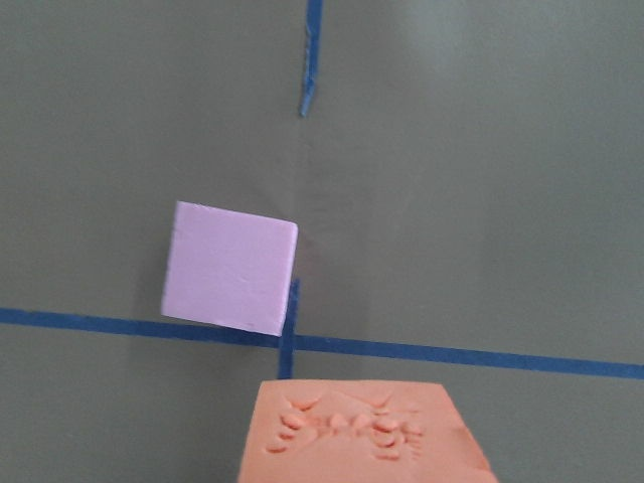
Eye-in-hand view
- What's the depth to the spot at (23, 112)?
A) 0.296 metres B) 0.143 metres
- A
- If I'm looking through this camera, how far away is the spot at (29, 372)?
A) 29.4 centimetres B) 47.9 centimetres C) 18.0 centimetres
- A
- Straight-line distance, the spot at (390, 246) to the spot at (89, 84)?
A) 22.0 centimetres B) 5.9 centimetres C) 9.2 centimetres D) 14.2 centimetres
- A
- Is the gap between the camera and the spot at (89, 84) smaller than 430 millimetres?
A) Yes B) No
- A
